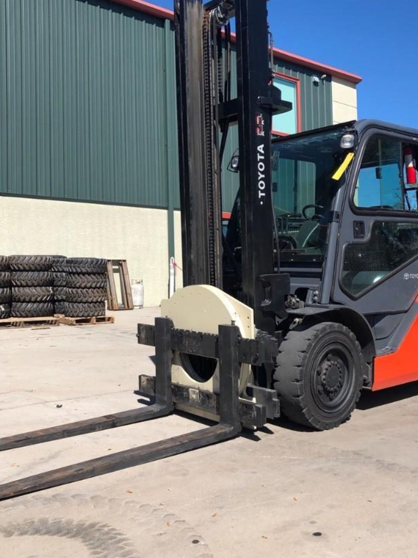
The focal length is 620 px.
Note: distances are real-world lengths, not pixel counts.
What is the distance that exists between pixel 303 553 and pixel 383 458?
5.74 feet

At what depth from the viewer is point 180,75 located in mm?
5874

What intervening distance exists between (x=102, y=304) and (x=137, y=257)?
471cm

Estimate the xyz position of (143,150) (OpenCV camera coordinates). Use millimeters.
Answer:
(-1997, -3937, 19132)

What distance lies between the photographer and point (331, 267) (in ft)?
18.7

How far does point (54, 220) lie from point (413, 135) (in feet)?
40.6

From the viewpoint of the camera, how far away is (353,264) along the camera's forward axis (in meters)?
5.90

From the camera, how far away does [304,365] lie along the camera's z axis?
17.1 feet

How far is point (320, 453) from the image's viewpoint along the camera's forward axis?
16.1 ft

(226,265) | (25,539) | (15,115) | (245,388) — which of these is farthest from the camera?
(15,115)

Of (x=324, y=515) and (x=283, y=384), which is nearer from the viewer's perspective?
(x=324, y=515)

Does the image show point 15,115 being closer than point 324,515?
No

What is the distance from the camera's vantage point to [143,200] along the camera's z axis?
1923cm

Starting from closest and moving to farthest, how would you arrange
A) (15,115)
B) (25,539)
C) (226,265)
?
(25,539), (226,265), (15,115)

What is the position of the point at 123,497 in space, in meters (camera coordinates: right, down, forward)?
(-0.55, 1.41, 4.08)

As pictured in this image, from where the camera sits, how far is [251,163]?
5.48m

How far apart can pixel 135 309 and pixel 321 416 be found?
44.1 ft

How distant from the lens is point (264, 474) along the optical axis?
4458mm

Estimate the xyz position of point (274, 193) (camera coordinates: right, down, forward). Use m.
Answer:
(0.70, -0.90, 6.55)

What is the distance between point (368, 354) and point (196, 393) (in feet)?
5.54

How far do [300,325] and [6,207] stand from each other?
1237 cm

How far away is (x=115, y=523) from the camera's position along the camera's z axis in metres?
3.69

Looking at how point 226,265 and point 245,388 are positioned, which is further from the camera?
point 226,265
